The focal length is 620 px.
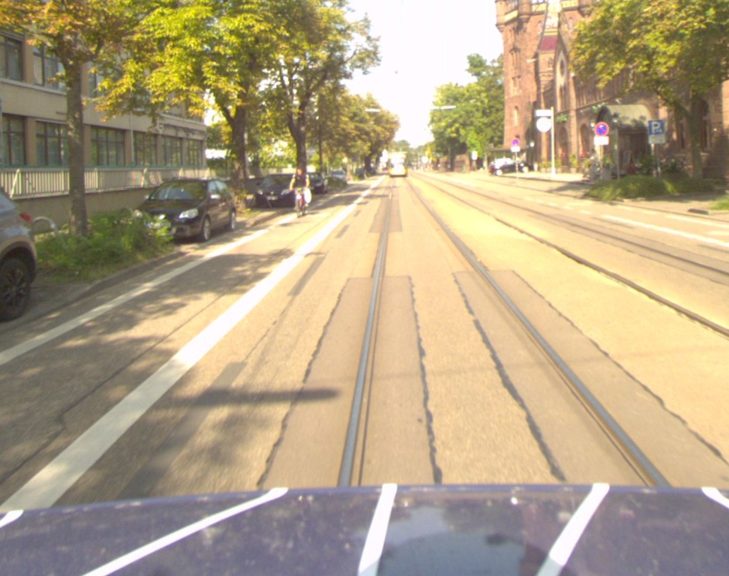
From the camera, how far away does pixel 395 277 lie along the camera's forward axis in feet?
30.4

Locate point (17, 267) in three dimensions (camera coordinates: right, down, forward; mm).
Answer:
(-4074, -293, 7626)

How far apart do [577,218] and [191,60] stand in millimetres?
12158

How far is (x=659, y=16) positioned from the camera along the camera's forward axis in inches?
589

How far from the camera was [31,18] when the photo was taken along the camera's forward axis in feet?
27.0

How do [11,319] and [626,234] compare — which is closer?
[11,319]

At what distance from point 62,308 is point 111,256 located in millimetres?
2137

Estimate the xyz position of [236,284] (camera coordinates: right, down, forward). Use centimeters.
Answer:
(-190, -11, 961)

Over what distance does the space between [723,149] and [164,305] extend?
2701 centimetres

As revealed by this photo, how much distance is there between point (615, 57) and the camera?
25.3 meters

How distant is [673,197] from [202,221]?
1754 centimetres

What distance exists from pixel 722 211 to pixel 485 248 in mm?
8691

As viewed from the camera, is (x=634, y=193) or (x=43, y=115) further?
(x=43, y=115)

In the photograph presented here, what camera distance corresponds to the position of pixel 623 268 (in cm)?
925

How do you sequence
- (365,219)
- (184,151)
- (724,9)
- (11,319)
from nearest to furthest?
(11,319), (724,9), (365,219), (184,151)

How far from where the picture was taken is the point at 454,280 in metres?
8.89

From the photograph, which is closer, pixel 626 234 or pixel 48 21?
pixel 48 21

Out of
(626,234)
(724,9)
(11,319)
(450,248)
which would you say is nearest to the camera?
(11,319)

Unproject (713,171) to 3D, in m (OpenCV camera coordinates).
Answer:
(16.19, -5.36, 27.67)

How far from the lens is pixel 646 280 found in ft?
27.2

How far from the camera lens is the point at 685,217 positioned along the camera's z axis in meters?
17.1

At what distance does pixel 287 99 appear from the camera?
31652 millimetres

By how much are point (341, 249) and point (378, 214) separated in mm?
8410
